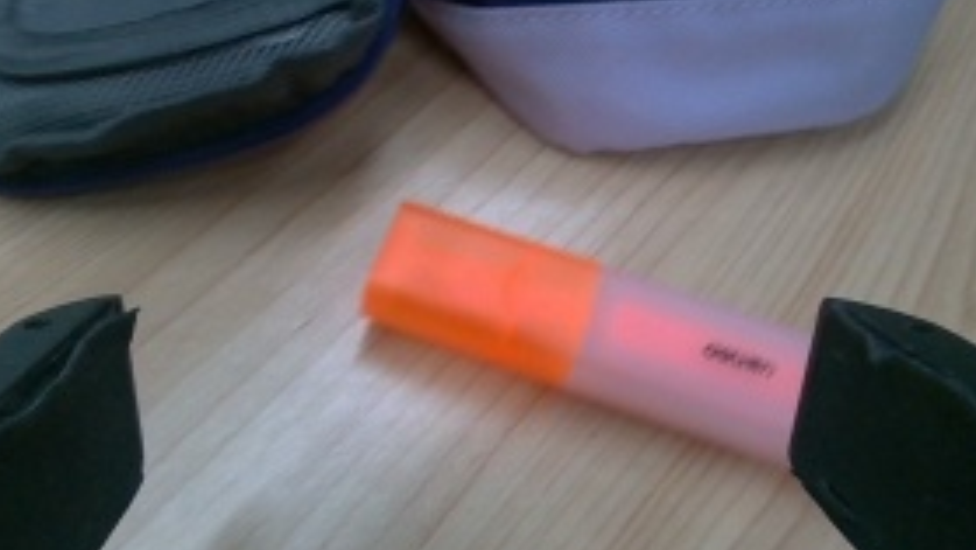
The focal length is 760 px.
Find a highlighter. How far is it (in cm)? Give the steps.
Pixel: (589, 331)
Edges: (569, 392), (610, 272)
Size in pixels = sqrt((610 - 569)**2 + (392 - 272)**2) = 127 px
Real size ~ 2.3 cm
Depth = focal length * real size / size in pixels = 760 * 2.3 / 127 = 13.8 cm
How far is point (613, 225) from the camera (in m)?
0.16
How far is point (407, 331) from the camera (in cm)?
14.4
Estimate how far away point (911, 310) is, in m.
0.16
